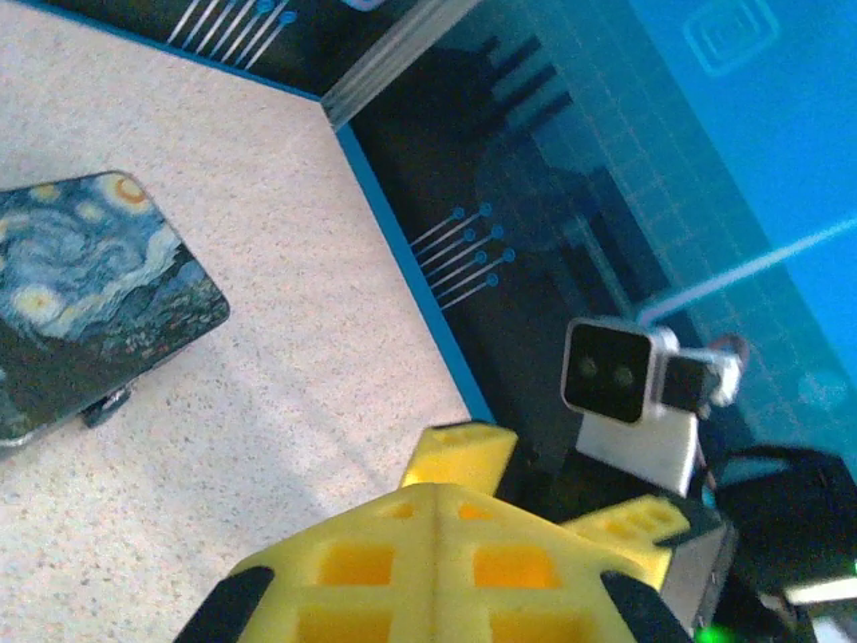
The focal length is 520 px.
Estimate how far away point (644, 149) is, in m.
0.628
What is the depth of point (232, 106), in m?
0.617
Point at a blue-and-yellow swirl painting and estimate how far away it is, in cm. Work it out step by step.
Location: (105, 294)
Endpoints: (11, 192), (121, 385)
Size in pixels = sqrt((121 - 11)^2 + (385 - 192)^2) = 222 px
Real size: about 13.0 cm
Distance = focal length * real size / size in pixels = 520 * 13.0 / 222 = 30.5 cm
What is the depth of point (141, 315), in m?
0.331
